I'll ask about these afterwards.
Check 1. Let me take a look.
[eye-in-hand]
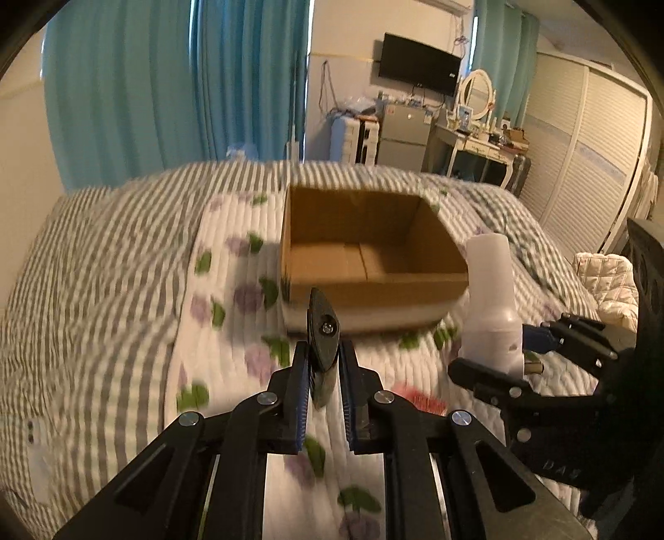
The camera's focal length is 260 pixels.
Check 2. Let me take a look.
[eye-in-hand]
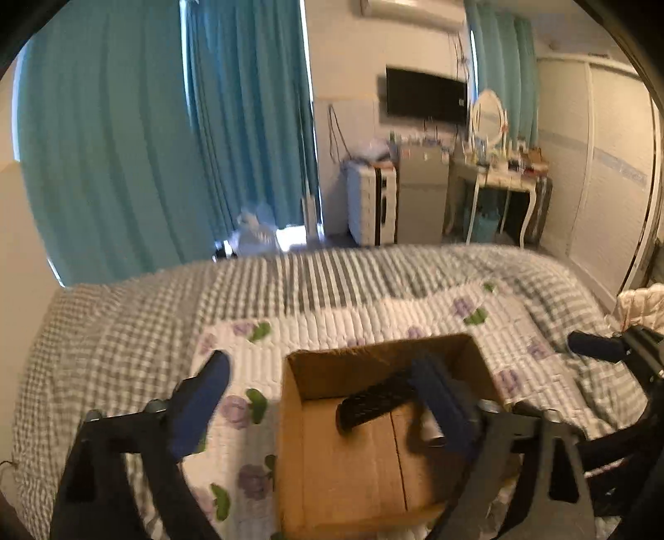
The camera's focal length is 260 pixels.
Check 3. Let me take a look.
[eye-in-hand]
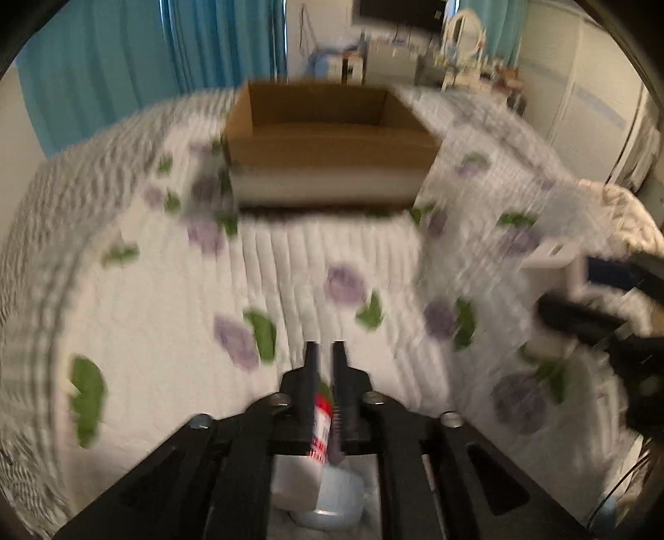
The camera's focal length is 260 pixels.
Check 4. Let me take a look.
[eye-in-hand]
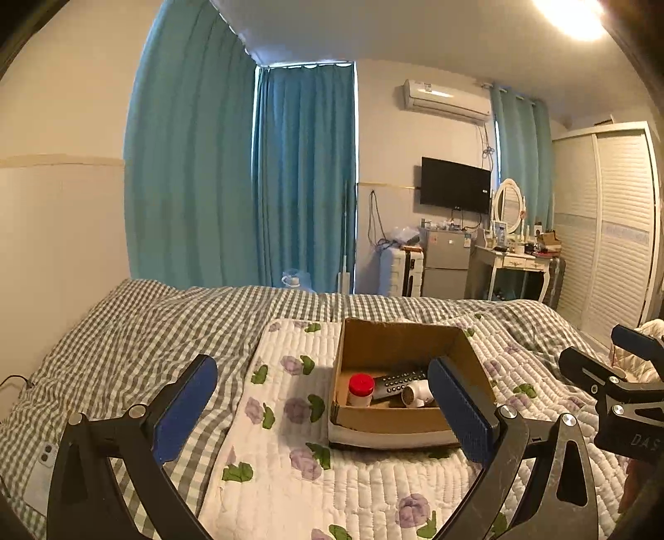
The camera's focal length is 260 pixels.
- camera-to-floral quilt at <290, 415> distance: 0.34 m.
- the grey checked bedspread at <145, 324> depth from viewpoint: 0.42 m.
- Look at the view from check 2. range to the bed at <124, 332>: 0.32 m.
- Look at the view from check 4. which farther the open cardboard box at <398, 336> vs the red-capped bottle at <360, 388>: The open cardboard box.
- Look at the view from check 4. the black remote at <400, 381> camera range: 0.40 m.
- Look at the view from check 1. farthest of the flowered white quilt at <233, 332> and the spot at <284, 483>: The flowered white quilt at <233, 332>.
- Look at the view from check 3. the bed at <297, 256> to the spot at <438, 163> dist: 0.26 m.
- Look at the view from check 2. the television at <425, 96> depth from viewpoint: 1.46 m.
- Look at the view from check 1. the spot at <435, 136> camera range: 1.78 m.
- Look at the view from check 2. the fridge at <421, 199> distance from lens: 1.65 m.
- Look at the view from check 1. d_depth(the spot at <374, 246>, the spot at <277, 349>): 0.15 m.
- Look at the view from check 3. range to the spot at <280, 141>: 0.20 m.
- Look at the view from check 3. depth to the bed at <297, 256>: 0.23 m.
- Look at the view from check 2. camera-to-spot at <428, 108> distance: 1.52 m.
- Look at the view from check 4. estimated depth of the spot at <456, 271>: 1.85 m.
